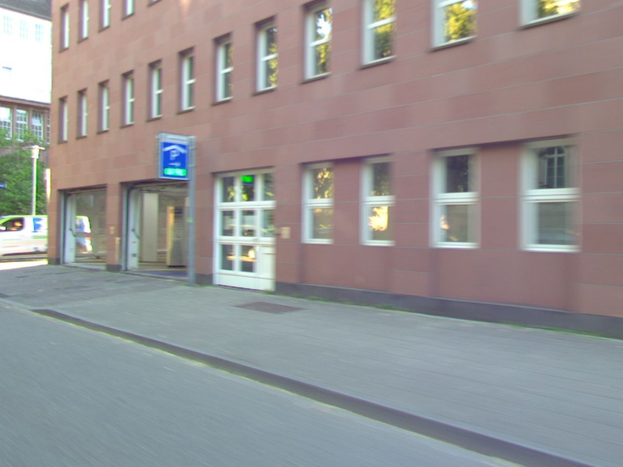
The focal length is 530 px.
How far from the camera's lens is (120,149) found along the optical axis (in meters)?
15.6

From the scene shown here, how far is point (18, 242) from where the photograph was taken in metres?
23.0

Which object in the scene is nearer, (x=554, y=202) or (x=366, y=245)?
(x=554, y=202)

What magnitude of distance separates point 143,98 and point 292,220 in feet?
22.1

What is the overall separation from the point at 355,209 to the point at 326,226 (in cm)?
121

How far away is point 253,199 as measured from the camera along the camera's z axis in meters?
13.7

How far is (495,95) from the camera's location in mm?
7267

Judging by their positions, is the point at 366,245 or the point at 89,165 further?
the point at 89,165

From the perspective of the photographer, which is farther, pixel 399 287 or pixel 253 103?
pixel 253 103

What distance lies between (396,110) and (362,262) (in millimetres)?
2592

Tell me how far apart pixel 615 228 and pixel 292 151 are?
6084 millimetres

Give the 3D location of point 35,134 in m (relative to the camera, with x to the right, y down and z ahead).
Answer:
(-20.85, -7.36, 43.04)

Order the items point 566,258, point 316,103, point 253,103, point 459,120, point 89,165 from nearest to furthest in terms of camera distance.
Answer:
1. point 566,258
2. point 459,120
3. point 316,103
4. point 253,103
5. point 89,165

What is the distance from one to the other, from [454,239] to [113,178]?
1104 cm

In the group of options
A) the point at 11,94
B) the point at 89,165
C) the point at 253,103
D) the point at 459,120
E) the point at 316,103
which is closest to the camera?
the point at 459,120

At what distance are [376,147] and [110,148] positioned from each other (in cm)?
996

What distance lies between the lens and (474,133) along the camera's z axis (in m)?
7.50

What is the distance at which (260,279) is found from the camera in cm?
1137

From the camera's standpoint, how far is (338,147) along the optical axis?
9.46 meters

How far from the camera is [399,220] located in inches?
335

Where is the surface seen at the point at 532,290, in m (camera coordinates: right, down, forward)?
(3.01, 0.76, 6.99)

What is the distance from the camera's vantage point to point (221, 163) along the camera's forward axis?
1203 centimetres

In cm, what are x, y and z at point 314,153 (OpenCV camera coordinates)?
(7, -144, 990)
